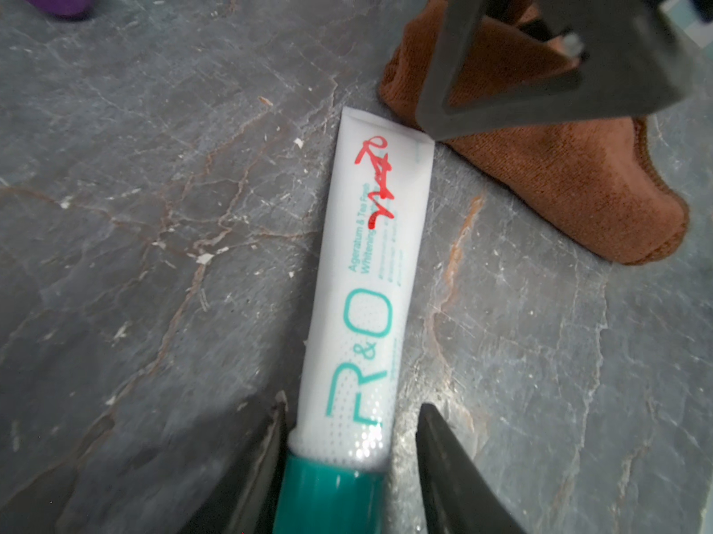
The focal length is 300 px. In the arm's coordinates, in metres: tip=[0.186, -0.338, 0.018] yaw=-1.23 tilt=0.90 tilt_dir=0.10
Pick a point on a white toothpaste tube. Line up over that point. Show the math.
White toothpaste tube: at (330, 499)
Spot straight below the gripper: (345, 429)
Offset right in the picture ≈ -0.009 m
Offset up in the picture ≈ -0.014 m
Picture right, in the arm's axes = (cos(yaw), sin(yaw)) = (cos(-1.23), sin(-1.23)) = (0.334, -0.942)
Picture up, in the arm's axes = (-sin(yaw), cos(yaw)) = (0.942, 0.334)
Move = offset right × picture right + offset up × picture up = -0.009 × (0.334, -0.942) + (-0.014) × (0.942, 0.334) = (-0.016, 0.004) m
Goal = tip + move = (0.186, -0.338) + (-0.016, 0.004) = (0.170, -0.334) m
Length of the move = √((-0.016)² + 0.004²) = 0.016 m
Lined up before the move (within 0.02 m)? 0.016 < 0.02, so yes
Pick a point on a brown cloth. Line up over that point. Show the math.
Brown cloth: at (579, 169)
Spot straight below the gripper: (345, 429)
Offset right in the picture ≈ 0.103 m
Offset up in the picture ≈ 0.097 m
Picture right, in the arm's axes = (cos(yaw), sin(yaw)) = (cos(-1.23), sin(-1.23)) = (0.334, -0.942)
Picture up, in the arm's axes = (-sin(yaw), cos(yaw)) = (0.942, 0.334)
Move = offset right × picture right + offset up × picture up = 0.103 × (0.334, -0.942) + 0.097 × (0.942, 0.334) = (0.126, -0.065) m
Goal = tip + move = (0.186, -0.338) + (0.126, -0.065) = (0.312, -0.403) m
Length of the move = √(0.126² + (-0.065)²) = 0.142 m
Lined up before the move (within 0.02 m)? 0.142 ≥ 0.02, so no
